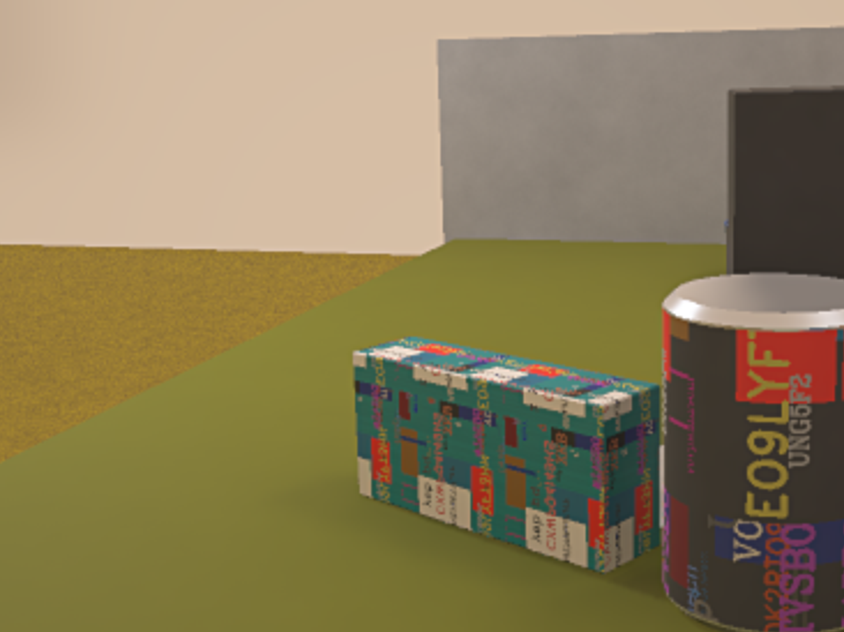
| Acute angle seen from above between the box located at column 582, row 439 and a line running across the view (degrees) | 45 deg |
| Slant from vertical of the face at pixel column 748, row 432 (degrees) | 0 deg |
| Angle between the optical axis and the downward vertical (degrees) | 78 deg |
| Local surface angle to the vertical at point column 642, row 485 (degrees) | 0 deg |
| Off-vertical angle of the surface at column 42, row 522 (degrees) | 90 deg |
